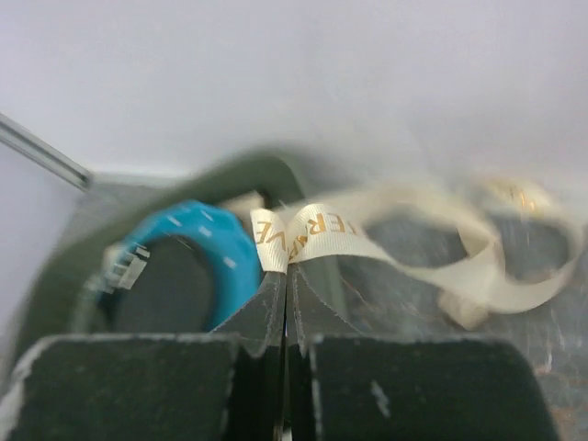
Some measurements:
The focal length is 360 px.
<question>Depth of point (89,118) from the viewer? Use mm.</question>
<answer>roughly 425 mm</answer>
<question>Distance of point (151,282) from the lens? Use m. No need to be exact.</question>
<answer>roughly 0.33 m</answer>
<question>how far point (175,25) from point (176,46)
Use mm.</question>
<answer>roughly 20 mm</answer>
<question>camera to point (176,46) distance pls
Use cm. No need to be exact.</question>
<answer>roughly 27 cm</answer>
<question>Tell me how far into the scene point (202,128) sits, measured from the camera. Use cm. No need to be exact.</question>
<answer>roughly 37 cm</answer>
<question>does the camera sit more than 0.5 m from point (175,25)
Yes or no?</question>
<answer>no</answer>
